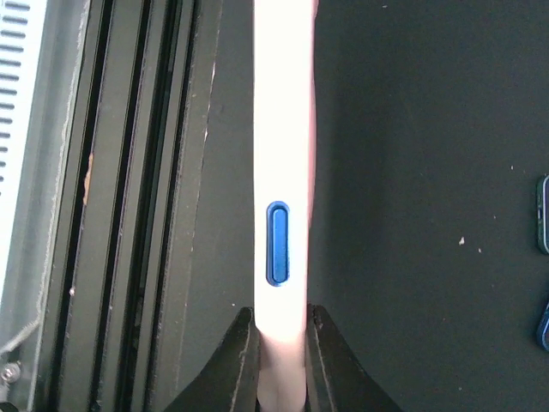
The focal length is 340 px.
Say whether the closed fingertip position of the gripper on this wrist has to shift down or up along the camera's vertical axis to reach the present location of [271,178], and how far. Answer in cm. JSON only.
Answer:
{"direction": "up", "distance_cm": 3.9}

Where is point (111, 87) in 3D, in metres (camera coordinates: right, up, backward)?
(-0.123, 0.092, -0.258)

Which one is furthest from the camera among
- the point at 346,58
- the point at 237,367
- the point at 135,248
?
the point at 346,58

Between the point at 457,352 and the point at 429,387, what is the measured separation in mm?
37

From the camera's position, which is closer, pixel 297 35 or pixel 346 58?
pixel 297 35

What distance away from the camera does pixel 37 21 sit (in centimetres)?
25.4

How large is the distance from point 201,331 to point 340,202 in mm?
149

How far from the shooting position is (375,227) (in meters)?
0.275

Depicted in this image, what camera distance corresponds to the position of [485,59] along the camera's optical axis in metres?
0.290

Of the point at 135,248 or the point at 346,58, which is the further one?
the point at 346,58

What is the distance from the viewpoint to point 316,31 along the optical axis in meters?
0.277

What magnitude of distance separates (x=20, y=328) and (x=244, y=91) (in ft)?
0.806

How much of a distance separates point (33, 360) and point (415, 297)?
297 millimetres

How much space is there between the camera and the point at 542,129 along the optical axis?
29.3 cm

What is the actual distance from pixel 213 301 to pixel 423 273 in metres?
0.173

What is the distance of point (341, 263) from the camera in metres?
0.271

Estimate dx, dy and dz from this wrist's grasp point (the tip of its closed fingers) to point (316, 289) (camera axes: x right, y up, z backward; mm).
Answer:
(34, -33, -172)

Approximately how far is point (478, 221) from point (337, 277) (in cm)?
13.2

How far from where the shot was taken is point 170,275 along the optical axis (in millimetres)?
259

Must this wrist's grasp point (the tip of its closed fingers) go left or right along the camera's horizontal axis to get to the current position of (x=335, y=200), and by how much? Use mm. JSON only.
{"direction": "right", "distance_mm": 50}

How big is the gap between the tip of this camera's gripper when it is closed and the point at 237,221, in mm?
172

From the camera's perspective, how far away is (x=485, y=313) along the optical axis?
0.921 ft

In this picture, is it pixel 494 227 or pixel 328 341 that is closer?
pixel 328 341

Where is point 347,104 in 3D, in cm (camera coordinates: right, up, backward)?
(6.3, 8.5, -27.7)

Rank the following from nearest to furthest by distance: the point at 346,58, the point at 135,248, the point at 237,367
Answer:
the point at 237,367
the point at 135,248
the point at 346,58

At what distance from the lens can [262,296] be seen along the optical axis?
74 millimetres

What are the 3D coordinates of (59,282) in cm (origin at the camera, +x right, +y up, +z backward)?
(-15.9, -5.7, -25.0)
